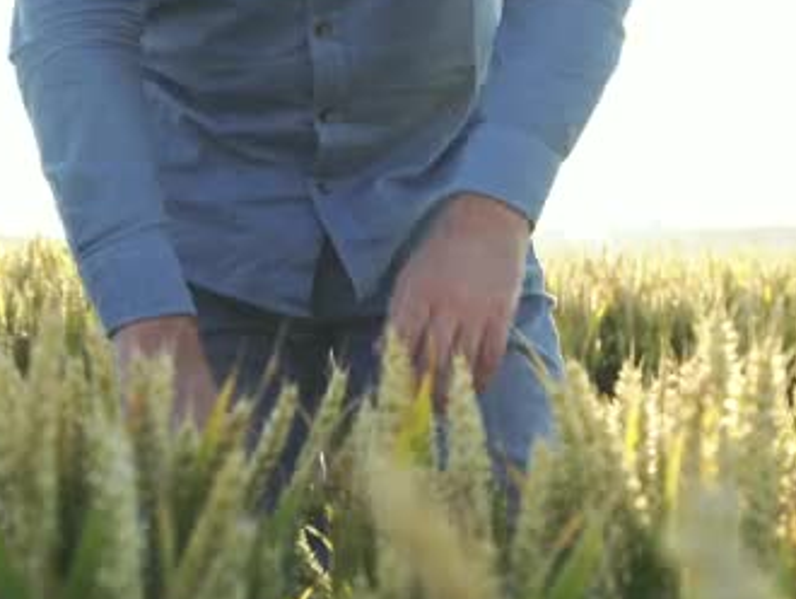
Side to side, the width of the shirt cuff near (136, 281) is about 10 cm.
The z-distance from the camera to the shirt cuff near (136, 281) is 232 cm.
